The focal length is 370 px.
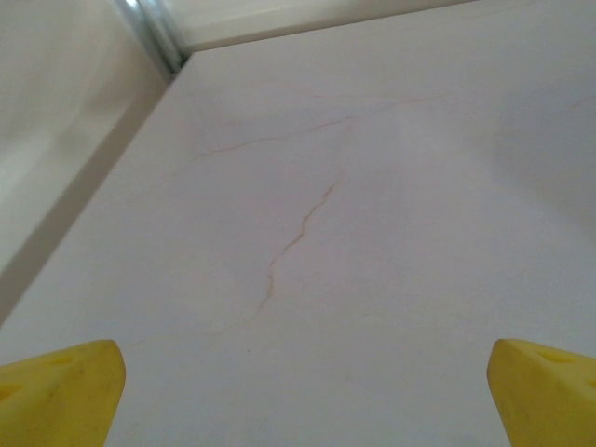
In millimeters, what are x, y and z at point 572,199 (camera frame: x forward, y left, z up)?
(186, -140, 12)

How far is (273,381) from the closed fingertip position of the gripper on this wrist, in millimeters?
90

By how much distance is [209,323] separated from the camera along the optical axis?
202mm

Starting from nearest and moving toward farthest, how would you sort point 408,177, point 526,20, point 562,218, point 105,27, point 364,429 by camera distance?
point 364,429
point 562,218
point 408,177
point 526,20
point 105,27

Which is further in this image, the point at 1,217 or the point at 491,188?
the point at 1,217

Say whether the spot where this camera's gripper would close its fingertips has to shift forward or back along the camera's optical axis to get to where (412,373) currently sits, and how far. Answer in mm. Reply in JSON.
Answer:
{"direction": "forward", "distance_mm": 64}

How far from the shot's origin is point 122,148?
1.331 ft

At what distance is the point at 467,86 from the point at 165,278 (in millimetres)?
248

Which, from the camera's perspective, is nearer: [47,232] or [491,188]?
[491,188]

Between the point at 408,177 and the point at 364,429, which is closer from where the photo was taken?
the point at 364,429

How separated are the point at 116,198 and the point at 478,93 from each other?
0.287 meters

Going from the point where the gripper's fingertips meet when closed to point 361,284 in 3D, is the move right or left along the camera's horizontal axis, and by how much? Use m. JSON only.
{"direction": "right", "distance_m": 0.031}

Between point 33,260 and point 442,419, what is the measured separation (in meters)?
0.327

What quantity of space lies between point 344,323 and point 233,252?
0.278ft

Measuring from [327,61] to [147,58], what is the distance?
0.248m

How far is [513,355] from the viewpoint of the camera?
83mm

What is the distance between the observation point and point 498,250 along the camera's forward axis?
0.590 feet

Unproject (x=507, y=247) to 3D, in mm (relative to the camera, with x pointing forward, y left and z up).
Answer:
(180, -103, -12)

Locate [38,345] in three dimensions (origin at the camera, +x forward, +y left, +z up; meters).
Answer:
(0.226, 0.162, -0.077)

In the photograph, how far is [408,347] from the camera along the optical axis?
164 mm

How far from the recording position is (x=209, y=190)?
0.271 m

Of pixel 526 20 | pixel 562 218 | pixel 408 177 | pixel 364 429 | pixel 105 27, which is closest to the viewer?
pixel 364 429

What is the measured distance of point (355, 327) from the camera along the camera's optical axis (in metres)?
0.177

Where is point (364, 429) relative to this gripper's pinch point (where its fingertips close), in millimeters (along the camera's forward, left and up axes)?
(57, -26, -51)

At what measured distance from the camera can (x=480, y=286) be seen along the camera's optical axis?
172 millimetres

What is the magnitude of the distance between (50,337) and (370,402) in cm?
20.0

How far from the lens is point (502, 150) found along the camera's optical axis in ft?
0.714
